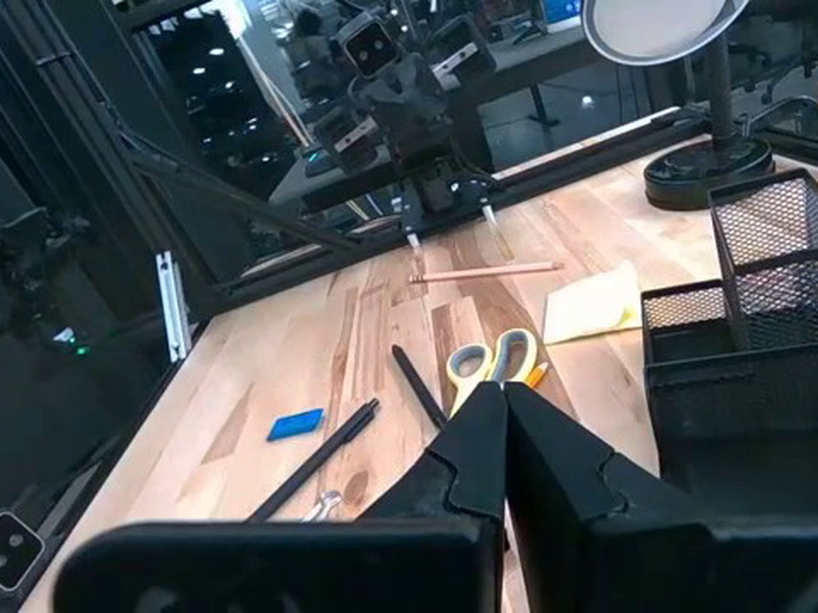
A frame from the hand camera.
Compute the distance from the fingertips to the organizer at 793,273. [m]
Approximately 0.206 m
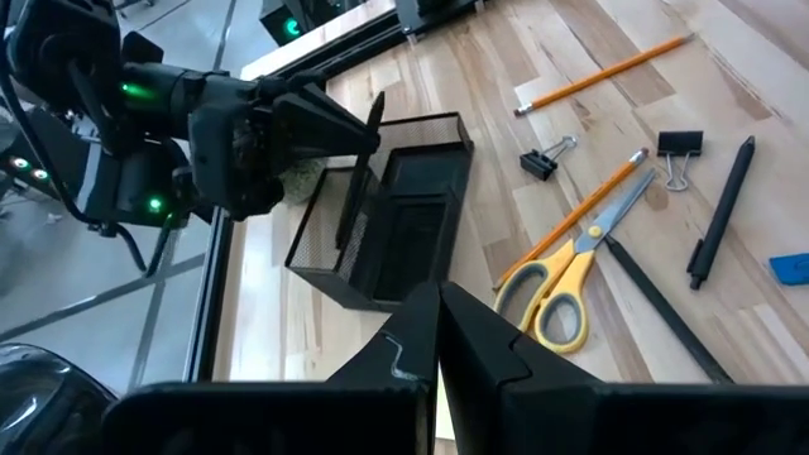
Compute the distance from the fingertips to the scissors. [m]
Approximately 0.249 m
